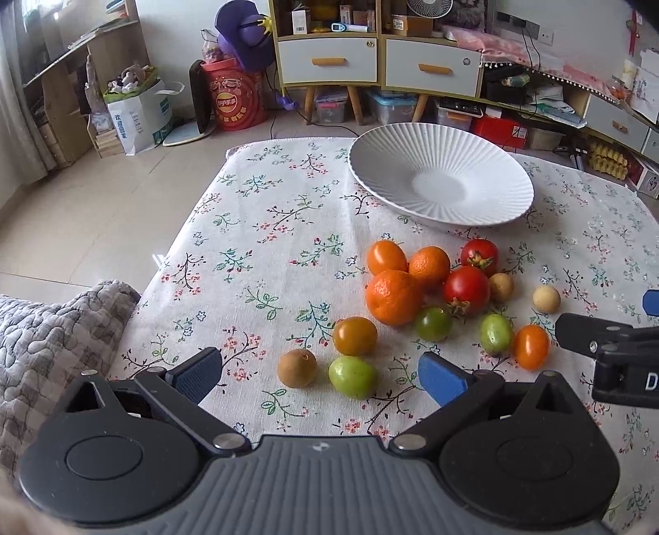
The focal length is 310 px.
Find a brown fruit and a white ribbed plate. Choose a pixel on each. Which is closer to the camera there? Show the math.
Brown fruit: at (297, 367), depth ≈ 19.4 cm
White ribbed plate: at (486, 206), depth ≈ 27.4 cm
Compare the depths: 19.4 < 27.4
Closer: brown fruit
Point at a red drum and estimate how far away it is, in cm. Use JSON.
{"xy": [237, 99], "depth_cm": 109.4}
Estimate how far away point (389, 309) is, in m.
0.208
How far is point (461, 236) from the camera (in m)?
0.281
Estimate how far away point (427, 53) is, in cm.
81.5
